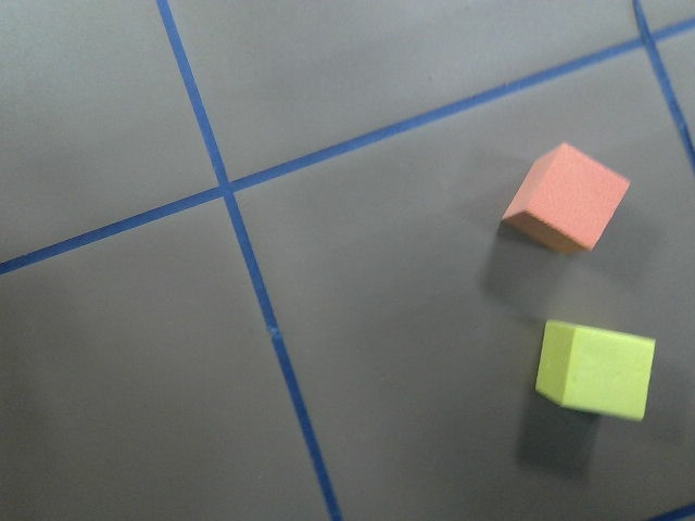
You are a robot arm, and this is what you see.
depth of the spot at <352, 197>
about 17.6 in
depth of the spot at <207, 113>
about 17.8 in
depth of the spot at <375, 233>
about 17.5 in
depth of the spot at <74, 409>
about 17.4 in
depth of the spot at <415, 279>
about 17.4 in
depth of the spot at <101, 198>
about 17.7 in
